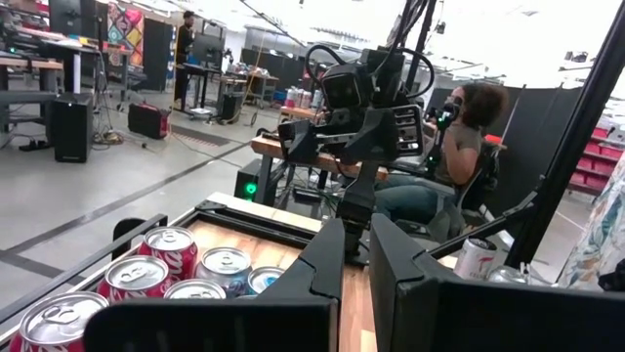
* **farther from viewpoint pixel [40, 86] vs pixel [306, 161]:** pixel [40, 86]
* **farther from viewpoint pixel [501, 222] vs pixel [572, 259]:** pixel [572, 259]
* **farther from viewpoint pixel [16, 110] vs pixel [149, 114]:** pixel [149, 114]
